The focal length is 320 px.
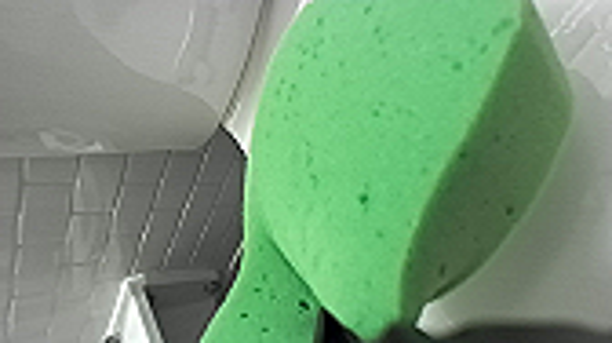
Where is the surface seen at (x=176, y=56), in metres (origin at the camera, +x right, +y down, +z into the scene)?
(-0.139, -0.135, 0.365)

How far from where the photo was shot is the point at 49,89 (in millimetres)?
327

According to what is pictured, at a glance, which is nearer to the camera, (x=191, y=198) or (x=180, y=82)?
(x=180, y=82)

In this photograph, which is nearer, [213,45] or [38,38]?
[38,38]

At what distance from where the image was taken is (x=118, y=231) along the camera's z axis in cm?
73.7

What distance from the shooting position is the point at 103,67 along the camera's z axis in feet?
1.101

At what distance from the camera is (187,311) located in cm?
100.2

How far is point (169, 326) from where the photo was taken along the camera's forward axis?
94.5 centimetres

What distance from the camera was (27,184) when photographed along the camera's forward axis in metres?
0.559

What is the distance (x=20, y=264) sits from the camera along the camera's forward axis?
652 millimetres

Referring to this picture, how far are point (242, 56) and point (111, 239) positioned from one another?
0.580 m

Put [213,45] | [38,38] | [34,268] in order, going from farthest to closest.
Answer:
[34,268], [213,45], [38,38]

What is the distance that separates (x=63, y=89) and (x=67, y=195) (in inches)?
14.46

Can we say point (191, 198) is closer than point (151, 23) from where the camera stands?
No

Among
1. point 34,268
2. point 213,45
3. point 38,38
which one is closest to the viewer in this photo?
point 38,38

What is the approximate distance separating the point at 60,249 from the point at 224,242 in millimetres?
421

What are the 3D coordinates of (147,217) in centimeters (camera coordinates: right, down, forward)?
(-35.8, 10.2, 75.9)

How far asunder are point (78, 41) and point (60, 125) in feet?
0.344

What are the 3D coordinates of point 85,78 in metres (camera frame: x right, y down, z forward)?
(-0.224, -0.102, 0.335)

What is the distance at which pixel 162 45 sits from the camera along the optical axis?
350mm

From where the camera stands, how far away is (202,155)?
735mm

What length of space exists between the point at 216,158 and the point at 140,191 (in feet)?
0.601

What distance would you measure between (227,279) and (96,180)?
2.036 ft
